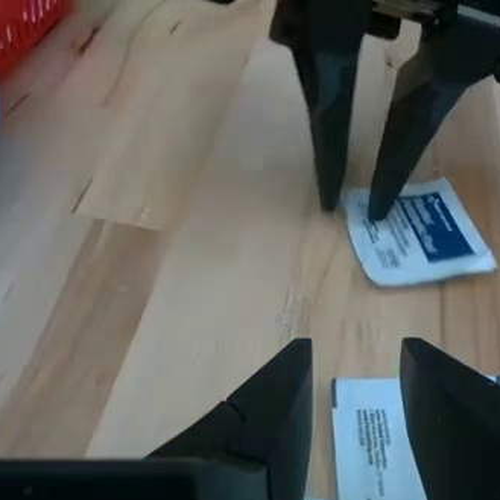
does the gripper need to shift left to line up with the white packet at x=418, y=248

no

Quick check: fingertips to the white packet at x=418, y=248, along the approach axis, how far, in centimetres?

8.8 cm

